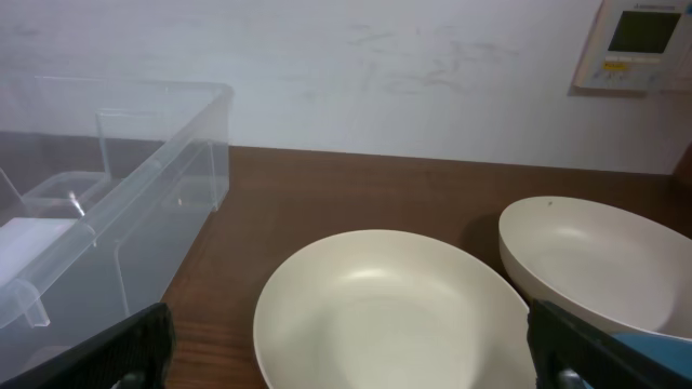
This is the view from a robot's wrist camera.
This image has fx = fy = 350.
1. How far in the gripper's pointing direction does the pale plate @ column 387, row 312 lie beyond the fingertips, in cm?
Around 16.9 cm to go.
2. How far does the pale plate @ column 387, row 312 sit to either side of the jaws, in cm?
3.9 cm to the right, roughly.
